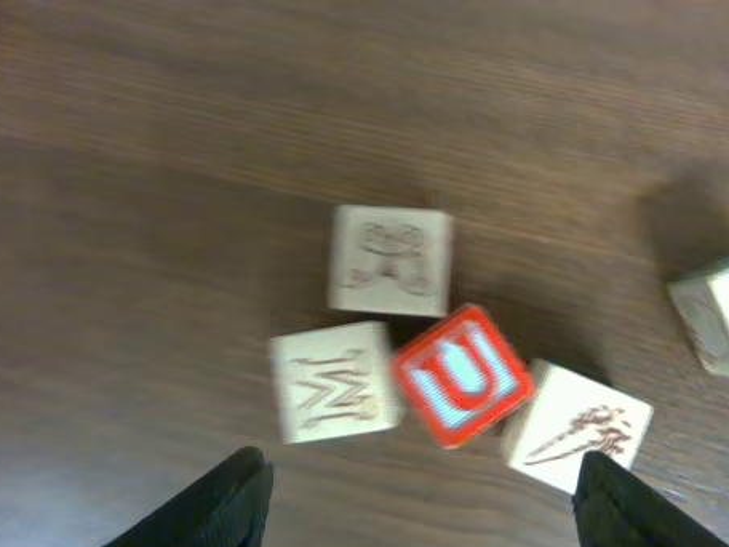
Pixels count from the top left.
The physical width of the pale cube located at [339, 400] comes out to 3.2 cm.
